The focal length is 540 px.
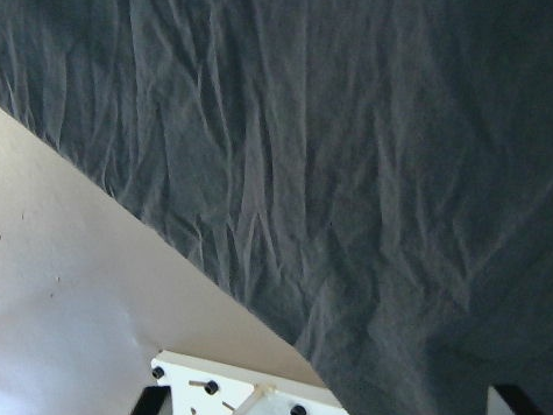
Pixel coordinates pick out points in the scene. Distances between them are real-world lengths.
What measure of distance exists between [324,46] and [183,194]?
0.156 m

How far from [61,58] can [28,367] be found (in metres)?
0.426

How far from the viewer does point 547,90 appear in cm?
20.7

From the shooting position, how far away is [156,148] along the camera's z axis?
0.364 meters

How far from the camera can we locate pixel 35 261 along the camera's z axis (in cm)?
54.0

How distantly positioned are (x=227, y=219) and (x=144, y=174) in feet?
0.260

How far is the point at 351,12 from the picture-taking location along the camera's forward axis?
0.787 ft

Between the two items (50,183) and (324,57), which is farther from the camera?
(50,183)

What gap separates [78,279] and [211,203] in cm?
21.3

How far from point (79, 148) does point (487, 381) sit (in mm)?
323

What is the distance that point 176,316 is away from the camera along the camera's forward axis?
41.9cm

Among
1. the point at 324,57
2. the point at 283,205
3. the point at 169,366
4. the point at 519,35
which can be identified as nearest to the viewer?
the point at 519,35

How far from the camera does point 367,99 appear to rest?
0.246m

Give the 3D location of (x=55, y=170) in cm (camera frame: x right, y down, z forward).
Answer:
(-18.9, -3.1, 46.3)

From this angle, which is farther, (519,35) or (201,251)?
(201,251)

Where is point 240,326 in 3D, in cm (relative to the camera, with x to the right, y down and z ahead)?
(-2.5, 8.4, 38.1)

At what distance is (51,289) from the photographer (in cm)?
53.8

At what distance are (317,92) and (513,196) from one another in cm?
10.3

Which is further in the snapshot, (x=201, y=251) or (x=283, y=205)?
(x=201, y=251)

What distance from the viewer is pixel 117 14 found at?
333mm

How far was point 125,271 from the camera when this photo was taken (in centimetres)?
43.9

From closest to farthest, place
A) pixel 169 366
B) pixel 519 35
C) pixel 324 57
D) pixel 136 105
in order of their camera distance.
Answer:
pixel 519 35, pixel 324 57, pixel 136 105, pixel 169 366

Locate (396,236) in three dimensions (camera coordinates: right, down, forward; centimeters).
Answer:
(6.0, 1.4, 26.7)
